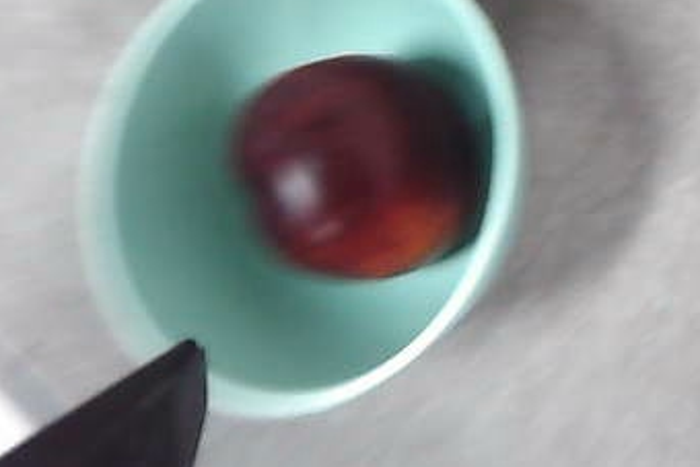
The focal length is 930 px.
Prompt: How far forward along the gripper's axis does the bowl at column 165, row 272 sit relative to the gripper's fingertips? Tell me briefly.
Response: Estimated 12.9 centimeters.

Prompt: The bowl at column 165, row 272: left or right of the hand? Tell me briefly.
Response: From what I can see, left.

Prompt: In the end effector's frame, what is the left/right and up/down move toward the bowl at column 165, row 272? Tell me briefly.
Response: You'd move 8.4 centimeters to the left and 5.7 centimeters down.

